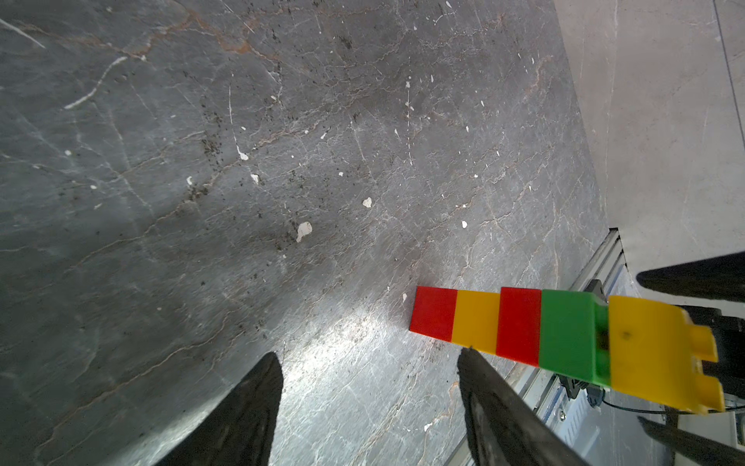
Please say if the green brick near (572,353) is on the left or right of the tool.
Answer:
right
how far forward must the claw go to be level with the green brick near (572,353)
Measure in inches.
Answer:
0.4in
